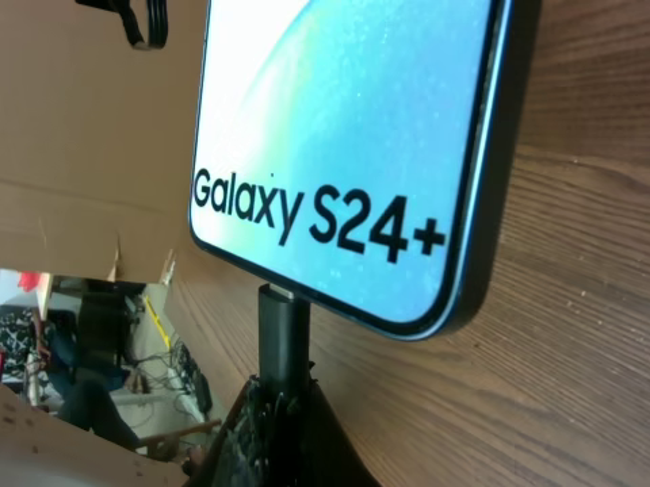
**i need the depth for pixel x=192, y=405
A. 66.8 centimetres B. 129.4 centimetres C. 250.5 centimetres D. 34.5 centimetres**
C

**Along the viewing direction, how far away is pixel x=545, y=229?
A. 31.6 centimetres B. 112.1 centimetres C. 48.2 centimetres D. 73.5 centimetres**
A

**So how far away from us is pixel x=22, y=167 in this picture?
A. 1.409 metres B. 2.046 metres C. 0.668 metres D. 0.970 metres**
C

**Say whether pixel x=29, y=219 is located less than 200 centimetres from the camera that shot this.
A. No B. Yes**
B

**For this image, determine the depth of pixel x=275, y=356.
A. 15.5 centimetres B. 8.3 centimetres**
B

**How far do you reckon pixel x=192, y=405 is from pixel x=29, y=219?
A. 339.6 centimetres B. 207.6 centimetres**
B

